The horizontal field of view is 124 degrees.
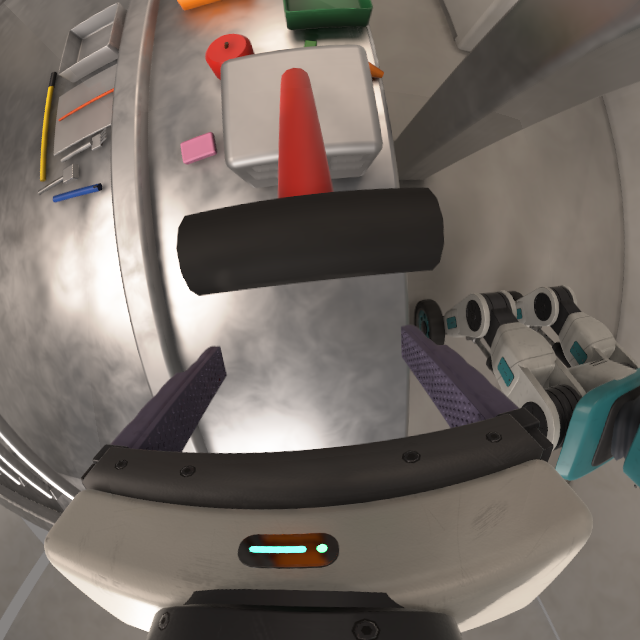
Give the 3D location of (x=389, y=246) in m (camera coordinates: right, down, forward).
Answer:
(0.025, -0.026, 0.102)

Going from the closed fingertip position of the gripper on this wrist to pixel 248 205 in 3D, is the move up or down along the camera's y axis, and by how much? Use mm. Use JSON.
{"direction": "up", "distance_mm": 67}

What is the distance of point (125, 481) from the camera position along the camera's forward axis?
0.060 m

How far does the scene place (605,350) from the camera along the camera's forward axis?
0.493 metres

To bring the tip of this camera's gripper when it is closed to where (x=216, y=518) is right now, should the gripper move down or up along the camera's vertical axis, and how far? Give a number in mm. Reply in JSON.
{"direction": "down", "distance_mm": 20}

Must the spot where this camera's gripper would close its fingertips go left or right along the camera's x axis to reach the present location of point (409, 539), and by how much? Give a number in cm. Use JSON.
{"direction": "right", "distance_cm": 2.3}

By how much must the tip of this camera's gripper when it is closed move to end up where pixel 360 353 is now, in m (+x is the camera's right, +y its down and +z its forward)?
(0.067, 0.027, 0.232)

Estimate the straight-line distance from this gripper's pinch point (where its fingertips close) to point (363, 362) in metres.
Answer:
0.250

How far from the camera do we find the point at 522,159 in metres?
0.969

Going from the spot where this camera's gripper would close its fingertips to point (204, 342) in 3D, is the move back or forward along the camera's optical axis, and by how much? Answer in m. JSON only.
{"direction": "forward", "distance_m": 0.225}

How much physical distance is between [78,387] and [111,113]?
0.525 m

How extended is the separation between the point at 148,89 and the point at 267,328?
1.477 feet

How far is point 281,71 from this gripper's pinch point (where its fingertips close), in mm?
276

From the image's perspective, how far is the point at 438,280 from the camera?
43.79 inches

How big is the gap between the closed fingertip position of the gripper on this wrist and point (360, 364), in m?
0.250

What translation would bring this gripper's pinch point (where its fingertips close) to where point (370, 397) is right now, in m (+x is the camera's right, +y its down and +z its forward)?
(0.087, 0.101, 0.252)

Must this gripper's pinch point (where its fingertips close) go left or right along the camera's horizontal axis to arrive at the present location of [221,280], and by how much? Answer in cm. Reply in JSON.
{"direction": "left", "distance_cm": 3.1}

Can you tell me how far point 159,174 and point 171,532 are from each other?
0.464 m

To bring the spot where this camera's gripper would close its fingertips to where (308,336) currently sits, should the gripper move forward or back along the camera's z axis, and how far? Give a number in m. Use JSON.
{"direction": "forward", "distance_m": 0.224}

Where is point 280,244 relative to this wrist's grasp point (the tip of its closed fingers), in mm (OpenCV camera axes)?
(-8, -49, -106)
